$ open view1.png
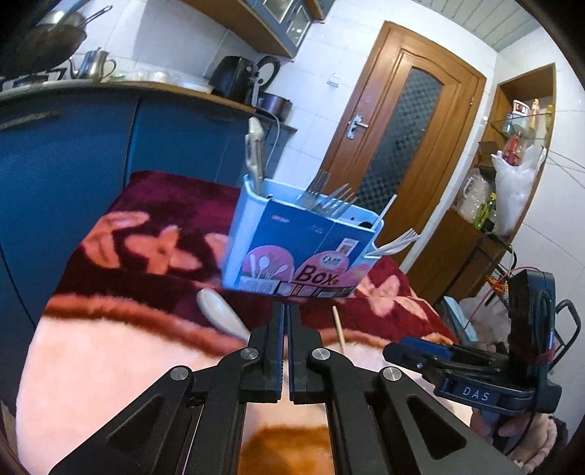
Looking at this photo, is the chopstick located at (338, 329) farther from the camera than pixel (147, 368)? yes
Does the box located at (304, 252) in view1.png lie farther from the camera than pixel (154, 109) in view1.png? no
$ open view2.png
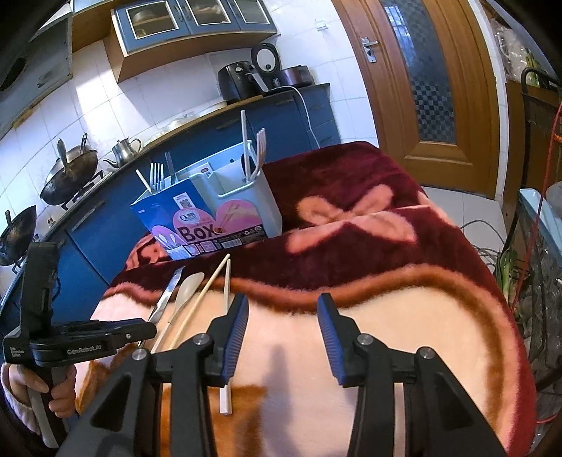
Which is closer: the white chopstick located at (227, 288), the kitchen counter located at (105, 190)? the white chopstick
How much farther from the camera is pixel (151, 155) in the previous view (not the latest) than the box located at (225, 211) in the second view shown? 26.3 centimetres
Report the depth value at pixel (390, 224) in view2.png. approx. 20.8 centimetres
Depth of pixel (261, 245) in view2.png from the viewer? approx. 25.8 centimetres
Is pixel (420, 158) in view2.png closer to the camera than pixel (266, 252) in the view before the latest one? no
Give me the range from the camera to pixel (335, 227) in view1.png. approx. 21.0 centimetres
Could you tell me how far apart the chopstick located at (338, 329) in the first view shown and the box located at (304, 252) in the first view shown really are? approx. 9.7 centimetres
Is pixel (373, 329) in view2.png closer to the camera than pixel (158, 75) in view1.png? yes
